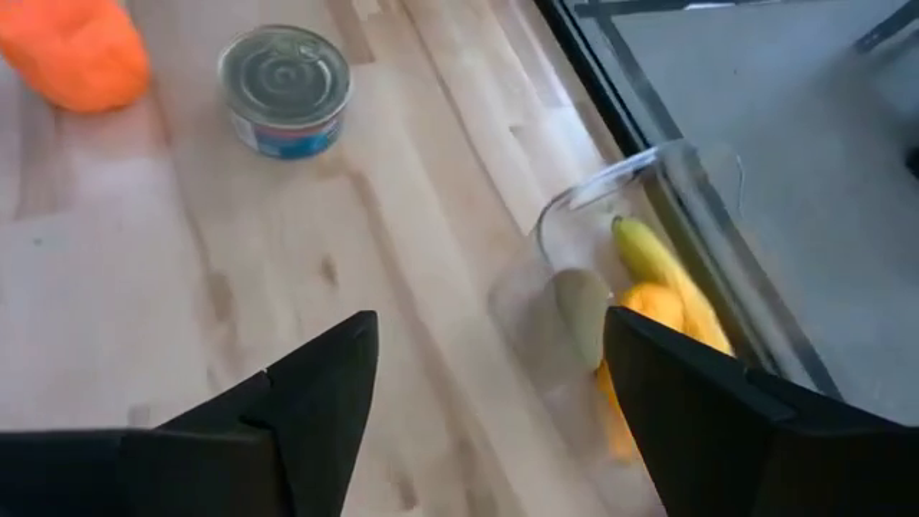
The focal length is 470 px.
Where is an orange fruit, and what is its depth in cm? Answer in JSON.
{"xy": [76, 53], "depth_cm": 26.8}
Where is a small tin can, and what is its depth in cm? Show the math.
Location: (285, 86)
Opposite edges: (221, 92), (351, 92)
Span in the image = 351 - 221 = 130 px
Physical span ~ 8.1 cm
Distance = focal length * physical span / span in the image = 470 * 8.1 / 130 = 29.3 cm
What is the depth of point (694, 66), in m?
1.875
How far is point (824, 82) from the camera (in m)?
2.065
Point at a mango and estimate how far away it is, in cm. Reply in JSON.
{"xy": [654, 302], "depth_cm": 31.1}
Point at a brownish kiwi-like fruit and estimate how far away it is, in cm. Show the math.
Location: (582, 308)
Opposite edges: (577, 268), (598, 366)
Span in the image = sqrt((598 - 577)**2 + (366 - 268)**2) = 100 px
Physical span ~ 6.4 cm
Distance = focal length * physical span / span in the image = 470 * 6.4 / 100 = 30.1 cm
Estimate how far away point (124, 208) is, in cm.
29.0
